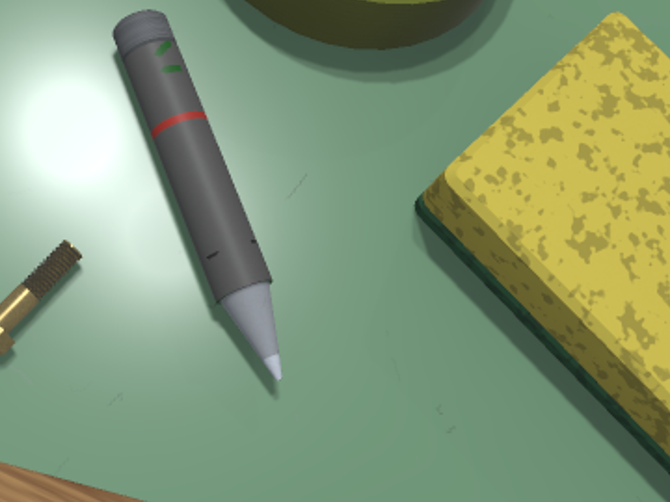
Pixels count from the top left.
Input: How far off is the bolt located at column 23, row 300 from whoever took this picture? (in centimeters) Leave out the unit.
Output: 21
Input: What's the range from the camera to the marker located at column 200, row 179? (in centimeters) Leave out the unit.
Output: 22
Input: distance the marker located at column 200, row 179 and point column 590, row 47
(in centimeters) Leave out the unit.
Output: 10
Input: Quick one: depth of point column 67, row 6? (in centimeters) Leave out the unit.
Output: 23
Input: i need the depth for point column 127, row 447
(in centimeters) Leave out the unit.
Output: 21
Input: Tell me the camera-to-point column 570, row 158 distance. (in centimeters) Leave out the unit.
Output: 23
